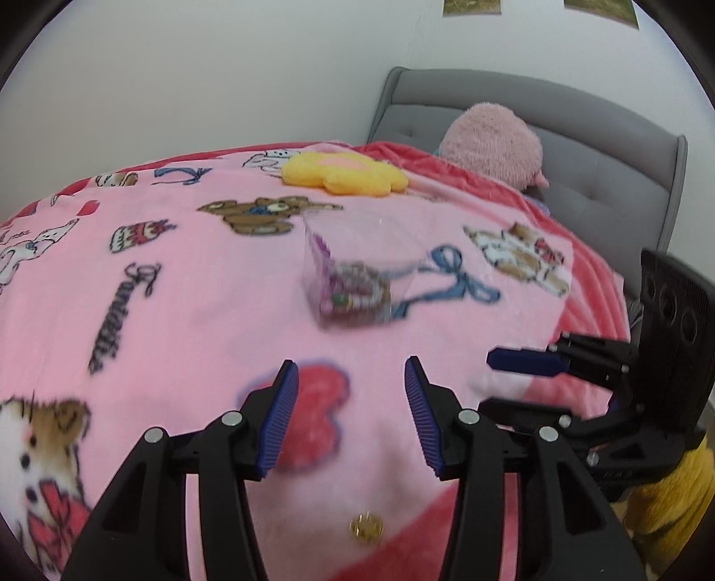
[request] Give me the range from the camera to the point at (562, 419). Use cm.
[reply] 9.9 centimetres
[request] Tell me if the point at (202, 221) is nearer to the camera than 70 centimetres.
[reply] Yes
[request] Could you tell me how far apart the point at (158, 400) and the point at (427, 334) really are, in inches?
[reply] 8.9 inches
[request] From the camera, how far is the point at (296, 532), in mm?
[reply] 104 millimetres
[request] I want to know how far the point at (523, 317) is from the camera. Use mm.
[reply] 291 millimetres
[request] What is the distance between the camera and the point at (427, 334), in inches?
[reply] 9.6 inches
